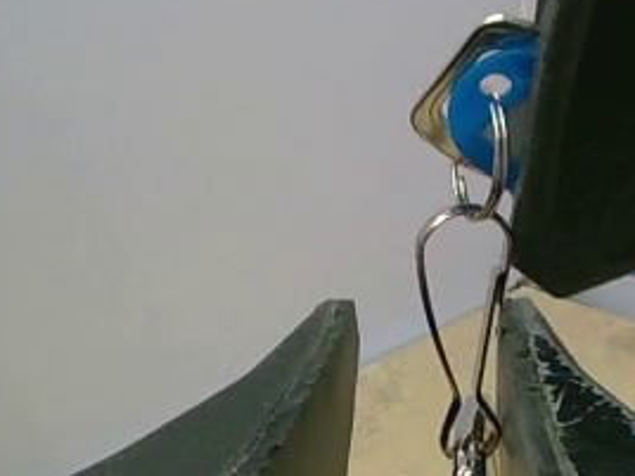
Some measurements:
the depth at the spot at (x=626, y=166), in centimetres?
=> roughly 11.0 cm
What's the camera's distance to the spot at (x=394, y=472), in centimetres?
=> roughly 64.7 cm
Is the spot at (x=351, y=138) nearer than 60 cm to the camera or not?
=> nope
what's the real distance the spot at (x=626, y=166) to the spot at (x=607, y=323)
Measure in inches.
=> roughly 28.9 in
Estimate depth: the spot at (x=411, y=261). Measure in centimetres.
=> roughly 84.9 cm
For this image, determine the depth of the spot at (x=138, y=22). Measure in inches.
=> roughly 25.8 in
